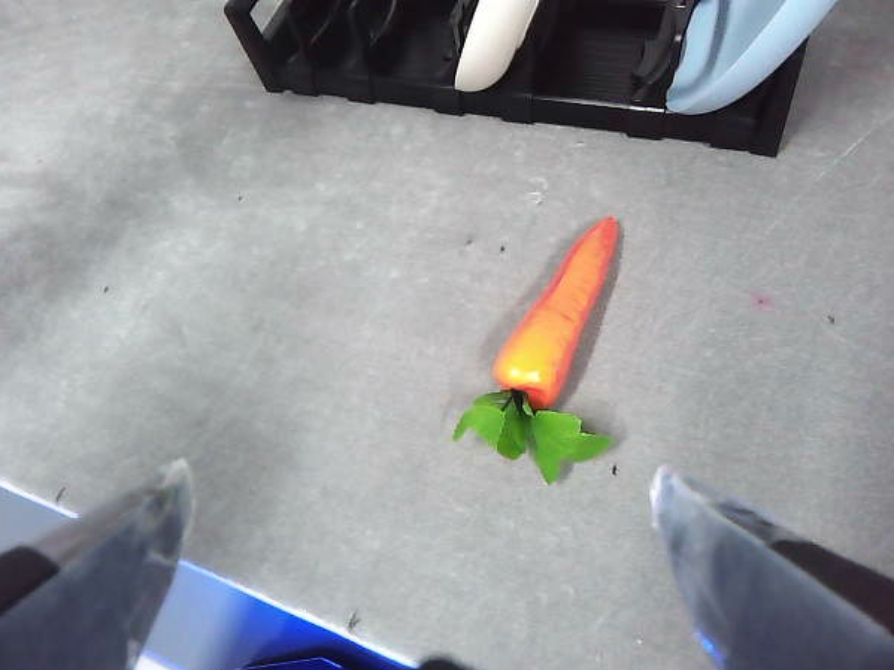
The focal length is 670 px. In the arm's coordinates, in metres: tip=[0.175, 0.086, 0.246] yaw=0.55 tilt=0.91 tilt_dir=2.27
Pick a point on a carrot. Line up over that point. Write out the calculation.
Carrot: pixel (554, 317)
Where the gripper would land: (514, 644)
Offset right in the picture: about 0.035 m
Offset up in the picture: about 0.165 m
Picture right, in the arm's axes = (cos(yaw), sin(yaw)) = (cos(0.55), sin(0.55)) = (0.853, 0.523)
Picture up, in the arm's axes = (-sin(yaw), cos(yaw)) = (-0.523, 0.853)
Move = offset right * picture right + offset up * picture up = 0.035 * (0.853, 0.523) + 0.165 * (-0.523, 0.853) = (-0.056, 0.159) m
New position = tip + move = (0.175, 0.086) + (-0.056, 0.159) = (0.119, 0.245) m
Distance to move = sqrt((-0.056)^2 + 0.159^2) = 0.169 m
Lined up to begin with (within 0.02 m)? 0.169 >= 0.02, so no
